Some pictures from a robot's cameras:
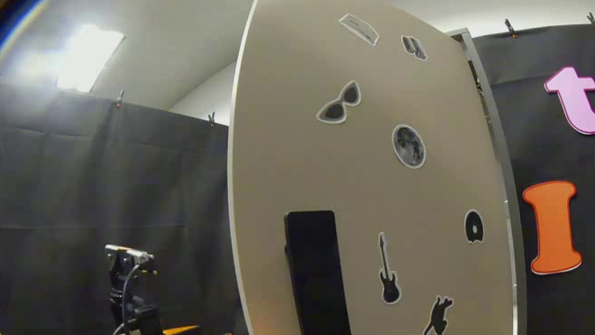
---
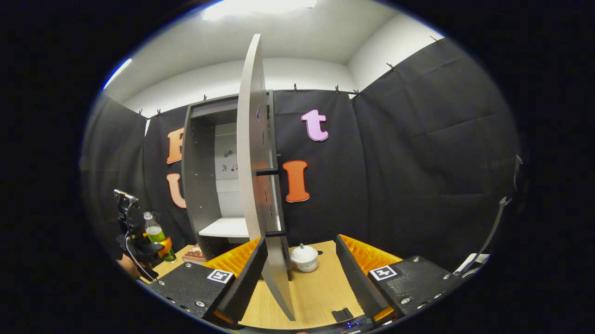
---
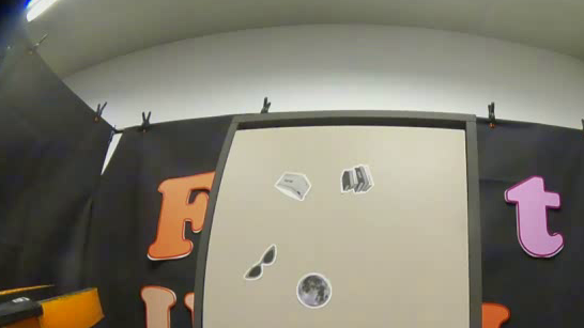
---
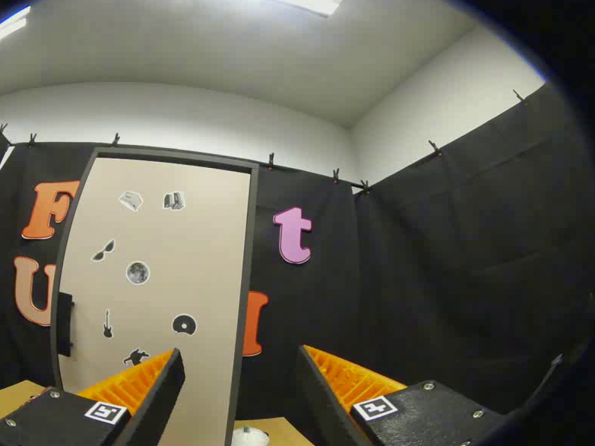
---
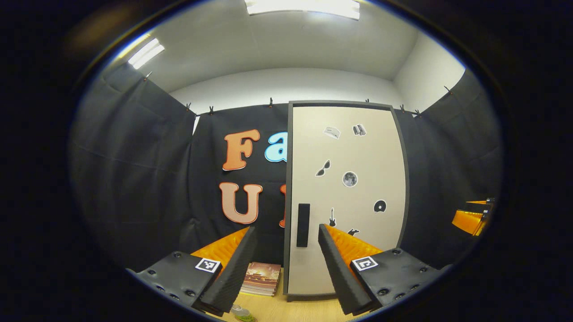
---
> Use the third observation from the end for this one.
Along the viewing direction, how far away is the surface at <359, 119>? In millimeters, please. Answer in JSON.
{"estimate_mm": 519}
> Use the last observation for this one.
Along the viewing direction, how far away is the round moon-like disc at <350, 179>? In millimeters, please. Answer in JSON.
{"estimate_mm": 362}
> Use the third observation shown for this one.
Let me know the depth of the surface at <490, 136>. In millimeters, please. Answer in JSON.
{"estimate_mm": 1074}
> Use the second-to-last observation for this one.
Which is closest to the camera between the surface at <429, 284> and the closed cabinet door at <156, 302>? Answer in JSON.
{"estimate": "closed cabinet door at <156, 302>"}
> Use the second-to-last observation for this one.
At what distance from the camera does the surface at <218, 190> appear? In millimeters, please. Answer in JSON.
{"estimate_mm": 486}
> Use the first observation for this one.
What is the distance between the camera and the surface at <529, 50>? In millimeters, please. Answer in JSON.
{"estimate_mm": 651}
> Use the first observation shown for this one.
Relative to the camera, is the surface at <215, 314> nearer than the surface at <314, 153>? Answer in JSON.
{"estimate": false}
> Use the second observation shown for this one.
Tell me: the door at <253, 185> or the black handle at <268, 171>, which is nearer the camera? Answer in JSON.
{"estimate": "door"}
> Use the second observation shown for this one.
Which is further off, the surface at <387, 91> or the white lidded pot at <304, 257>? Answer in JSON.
{"estimate": "surface at <387, 91>"}
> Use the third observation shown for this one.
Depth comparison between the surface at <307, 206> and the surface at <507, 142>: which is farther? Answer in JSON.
{"estimate": "surface at <507, 142>"}
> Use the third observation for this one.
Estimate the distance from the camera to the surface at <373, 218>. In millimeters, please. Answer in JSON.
{"estimate_mm": 432}
